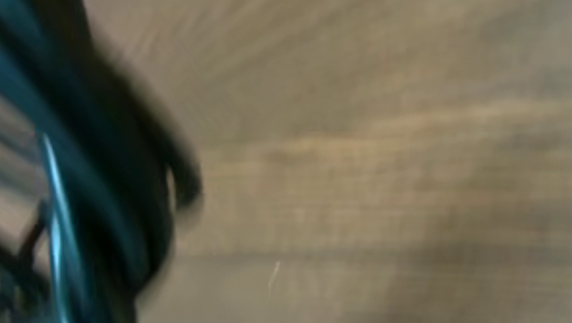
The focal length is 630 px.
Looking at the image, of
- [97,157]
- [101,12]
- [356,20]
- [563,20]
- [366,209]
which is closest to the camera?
[97,157]

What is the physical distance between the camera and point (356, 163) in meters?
0.377

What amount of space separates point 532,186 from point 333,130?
0.468 ft

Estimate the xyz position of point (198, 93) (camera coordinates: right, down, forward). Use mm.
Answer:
(-65, -51, 516)

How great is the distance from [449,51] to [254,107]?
163 millimetres

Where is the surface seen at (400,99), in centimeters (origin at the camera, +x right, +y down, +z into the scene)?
(6.7, -3.5, 36.1)

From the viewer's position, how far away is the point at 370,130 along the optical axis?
374mm

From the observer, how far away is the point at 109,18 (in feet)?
2.141

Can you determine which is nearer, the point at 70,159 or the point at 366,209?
the point at 70,159

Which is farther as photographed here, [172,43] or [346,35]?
[172,43]

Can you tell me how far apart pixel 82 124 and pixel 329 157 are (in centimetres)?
31.4

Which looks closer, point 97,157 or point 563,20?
point 97,157

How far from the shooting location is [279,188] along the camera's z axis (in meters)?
0.423

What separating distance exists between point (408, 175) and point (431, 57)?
67 millimetres

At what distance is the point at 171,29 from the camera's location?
56.4 centimetres

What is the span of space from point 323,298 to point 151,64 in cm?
29.3

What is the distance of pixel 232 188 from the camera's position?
0.460m

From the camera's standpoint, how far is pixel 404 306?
32.9cm

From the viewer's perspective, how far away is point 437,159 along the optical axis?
333 millimetres

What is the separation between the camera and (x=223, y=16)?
20.12 inches

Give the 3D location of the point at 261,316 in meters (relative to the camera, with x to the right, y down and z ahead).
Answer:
(-0.015, 0.101, 0.412)

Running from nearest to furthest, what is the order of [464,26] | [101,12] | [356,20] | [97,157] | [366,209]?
1. [97,157]
2. [464,26]
3. [366,209]
4. [356,20]
5. [101,12]

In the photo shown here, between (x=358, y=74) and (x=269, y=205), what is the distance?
0.106 metres
